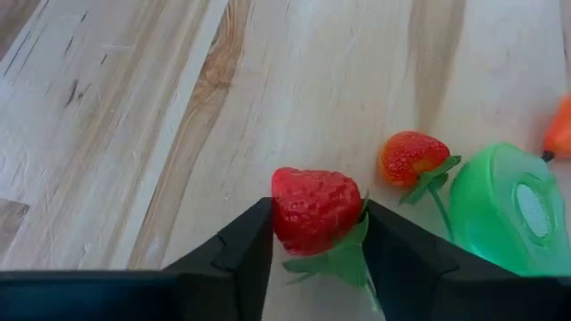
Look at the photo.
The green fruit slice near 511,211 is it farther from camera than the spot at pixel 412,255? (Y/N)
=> Y
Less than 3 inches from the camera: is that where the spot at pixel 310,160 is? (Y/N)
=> N
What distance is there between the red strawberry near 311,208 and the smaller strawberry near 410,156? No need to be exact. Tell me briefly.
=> 2 inches or so.
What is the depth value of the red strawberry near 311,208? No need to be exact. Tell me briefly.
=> Somewhere near 4 inches.
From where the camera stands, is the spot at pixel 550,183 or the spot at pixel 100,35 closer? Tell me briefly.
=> Looks like the spot at pixel 550,183.
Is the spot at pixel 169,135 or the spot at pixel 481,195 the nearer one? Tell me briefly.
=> The spot at pixel 481,195, by the look of it.
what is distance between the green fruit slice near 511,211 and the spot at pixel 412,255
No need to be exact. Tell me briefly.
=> roughly 2 inches
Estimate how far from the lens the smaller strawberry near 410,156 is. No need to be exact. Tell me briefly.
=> Looks like 5 inches.
